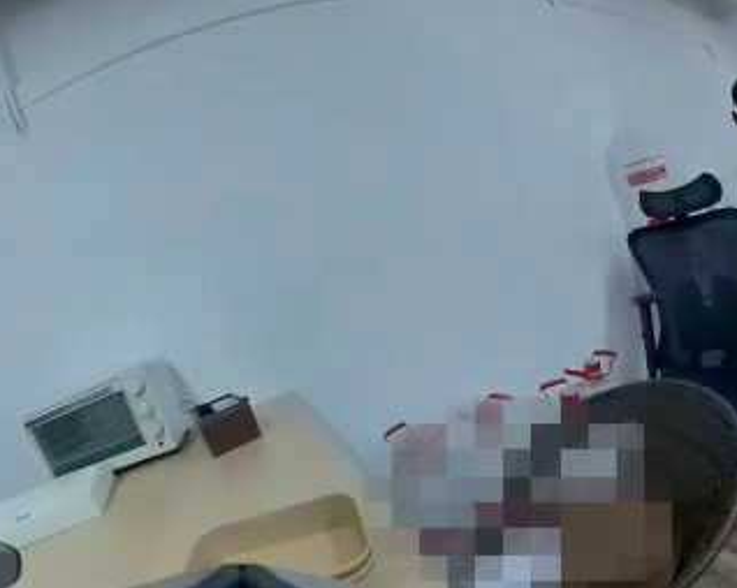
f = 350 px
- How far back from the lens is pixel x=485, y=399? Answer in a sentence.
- Measured from the camera, pixel x=485, y=399 is 128.3 cm away.
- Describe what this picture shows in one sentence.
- A tilted, wide-angle view of a room shows a light wooden table with a white toaster oven, a small brown box and a beige tray against a plain pale wall, with a dark mesh office chair, red-handled items and a partly pixelated area on the right.
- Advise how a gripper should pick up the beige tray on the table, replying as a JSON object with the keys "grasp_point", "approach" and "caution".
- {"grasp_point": "the raised rim", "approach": "come down from above with one finger inside the rim and one outside", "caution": "keep it level while lifting, and check whether another tray is stacked beneath and comes up with it"}
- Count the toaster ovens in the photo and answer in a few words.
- One toaster oven.
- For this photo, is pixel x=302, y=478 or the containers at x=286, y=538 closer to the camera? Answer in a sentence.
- In the comparison between pixel x=302, y=478 and the containers at x=286, y=538, the closer to the camera is the containers at x=286, y=538.
